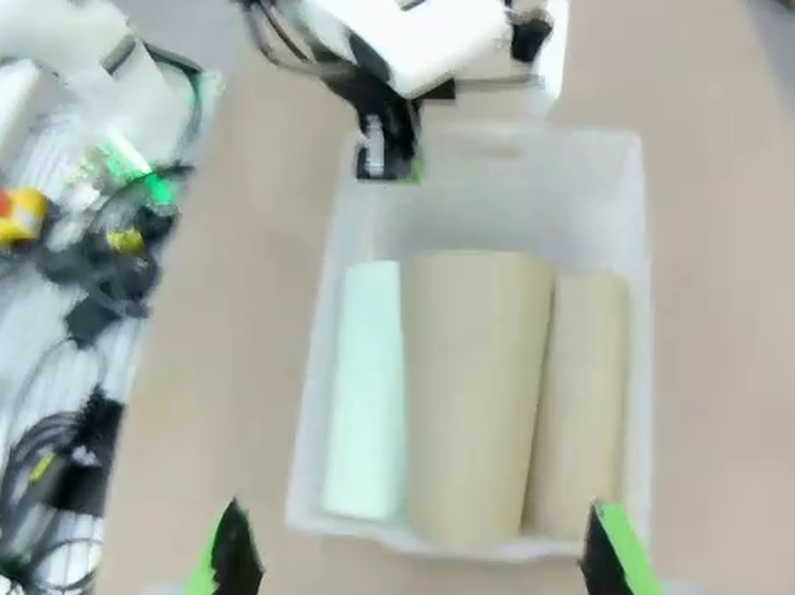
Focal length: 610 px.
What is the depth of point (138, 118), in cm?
69.9
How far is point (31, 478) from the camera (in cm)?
58.2
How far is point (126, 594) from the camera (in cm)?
41.7
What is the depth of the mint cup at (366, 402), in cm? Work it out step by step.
True span ≈ 15.6 cm
Edge pixels: (363, 520), (371, 263)
Span in pixels = √((371 − 363)² + (520 − 263)²) = 257 px
Distance = focal length × true span / span in pixels = 610 × 15.6 / 257 = 37.0 cm
